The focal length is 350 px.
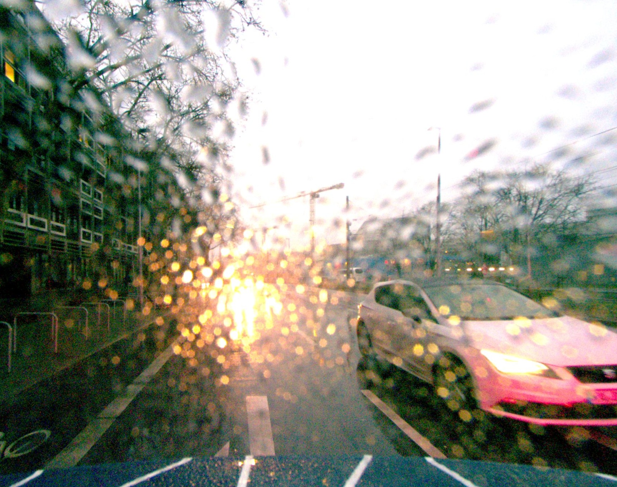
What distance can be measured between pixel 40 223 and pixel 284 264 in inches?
2060

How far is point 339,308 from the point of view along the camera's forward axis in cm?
1652

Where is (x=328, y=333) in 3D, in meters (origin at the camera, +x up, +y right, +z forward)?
(-2.49, 0.48, 9.60)

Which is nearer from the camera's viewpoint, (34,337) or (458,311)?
(458,311)

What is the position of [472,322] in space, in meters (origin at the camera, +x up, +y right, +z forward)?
(-1.18, 2.32, 5.48)

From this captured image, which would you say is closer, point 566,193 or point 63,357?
point 63,357

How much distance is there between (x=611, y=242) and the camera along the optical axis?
46.6m

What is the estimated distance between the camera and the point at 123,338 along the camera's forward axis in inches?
355

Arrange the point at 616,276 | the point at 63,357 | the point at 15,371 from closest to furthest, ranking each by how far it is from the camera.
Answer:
the point at 15,371
the point at 63,357
the point at 616,276

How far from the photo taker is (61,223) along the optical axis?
26709 mm

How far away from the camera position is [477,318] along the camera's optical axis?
5.64m

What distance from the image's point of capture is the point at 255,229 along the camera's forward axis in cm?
6296

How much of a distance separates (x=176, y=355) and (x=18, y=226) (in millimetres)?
17787

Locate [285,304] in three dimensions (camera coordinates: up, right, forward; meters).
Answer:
(-3.42, -1.39, 19.37)

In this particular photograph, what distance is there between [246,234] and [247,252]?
12.8 ft

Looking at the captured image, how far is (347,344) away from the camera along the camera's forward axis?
26.7 feet

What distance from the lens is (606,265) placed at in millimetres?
46816

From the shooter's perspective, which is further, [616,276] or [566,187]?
[566,187]

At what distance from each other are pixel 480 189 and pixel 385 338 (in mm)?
64293

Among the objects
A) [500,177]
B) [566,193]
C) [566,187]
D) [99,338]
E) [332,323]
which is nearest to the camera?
[99,338]

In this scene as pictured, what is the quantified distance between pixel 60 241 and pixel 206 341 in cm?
2148

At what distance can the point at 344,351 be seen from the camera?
7455mm

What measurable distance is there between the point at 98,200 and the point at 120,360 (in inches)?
1120
